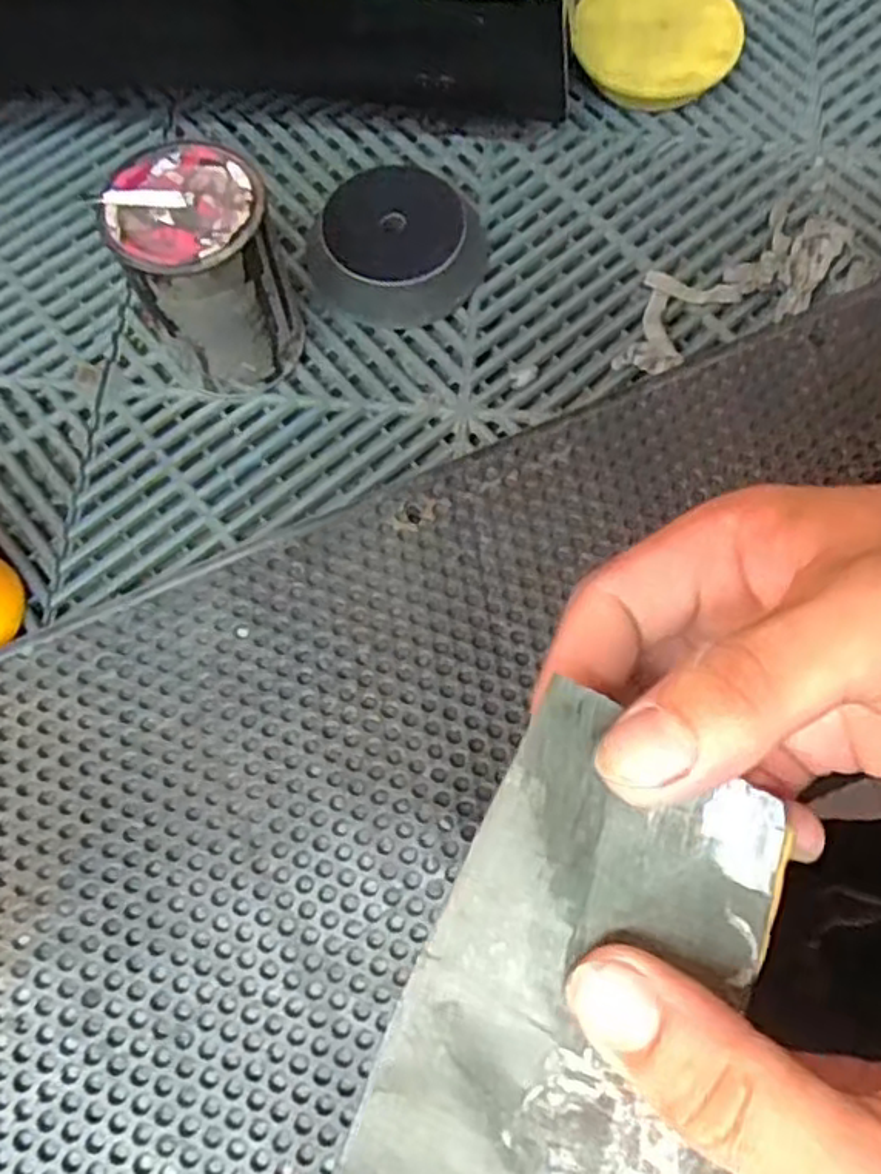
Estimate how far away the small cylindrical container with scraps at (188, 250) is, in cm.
43.2
